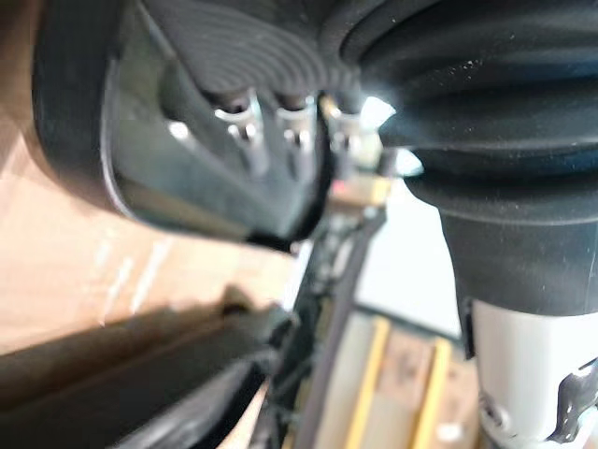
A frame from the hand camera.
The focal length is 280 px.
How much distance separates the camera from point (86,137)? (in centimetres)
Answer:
about 7.9 centimetres
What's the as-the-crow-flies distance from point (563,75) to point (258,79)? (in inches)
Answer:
about 3.0 inches
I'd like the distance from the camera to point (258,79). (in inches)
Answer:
about 3.5 inches
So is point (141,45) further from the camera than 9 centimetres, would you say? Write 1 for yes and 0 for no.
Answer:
1
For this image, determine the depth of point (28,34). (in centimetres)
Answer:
about 8.6 centimetres
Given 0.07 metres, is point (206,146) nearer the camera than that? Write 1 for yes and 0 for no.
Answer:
0
